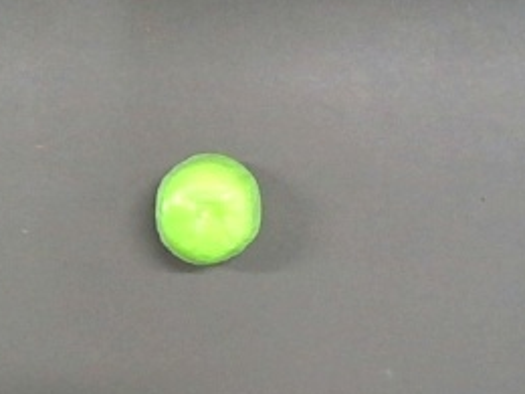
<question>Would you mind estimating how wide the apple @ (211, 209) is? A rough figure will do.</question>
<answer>7 cm</answer>
